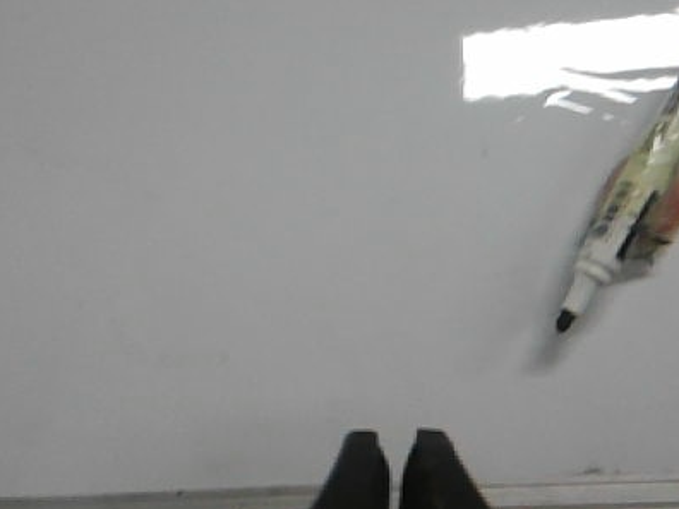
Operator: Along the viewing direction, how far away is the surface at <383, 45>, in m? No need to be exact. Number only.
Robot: 0.33
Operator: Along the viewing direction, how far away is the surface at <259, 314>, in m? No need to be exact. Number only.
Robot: 0.31
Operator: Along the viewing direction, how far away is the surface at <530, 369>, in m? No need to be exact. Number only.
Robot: 0.29
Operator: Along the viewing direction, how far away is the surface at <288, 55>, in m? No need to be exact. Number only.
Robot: 0.33
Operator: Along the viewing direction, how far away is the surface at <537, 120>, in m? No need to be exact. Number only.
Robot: 0.32
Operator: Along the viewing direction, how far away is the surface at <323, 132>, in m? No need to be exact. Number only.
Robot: 0.32
